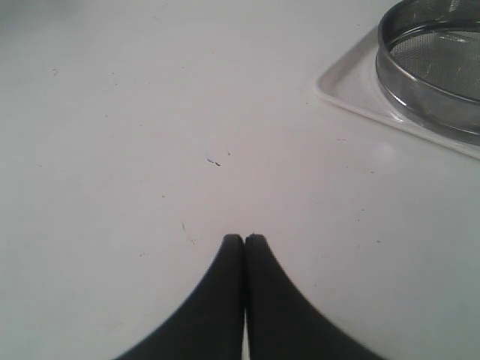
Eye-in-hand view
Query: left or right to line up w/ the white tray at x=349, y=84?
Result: It's right for the white tray at x=349, y=84.
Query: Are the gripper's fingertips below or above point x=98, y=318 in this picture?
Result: In the picture, the gripper's fingertips are above point x=98, y=318.
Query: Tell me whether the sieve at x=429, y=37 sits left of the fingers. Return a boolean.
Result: false
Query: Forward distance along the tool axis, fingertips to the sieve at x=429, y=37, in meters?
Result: I'd say 0.350 meters.
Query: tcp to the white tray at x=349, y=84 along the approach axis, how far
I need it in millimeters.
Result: Approximately 295 millimeters.
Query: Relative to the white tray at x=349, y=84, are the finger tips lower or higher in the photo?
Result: In the photo, the finger tips appear lower than the white tray at x=349, y=84.
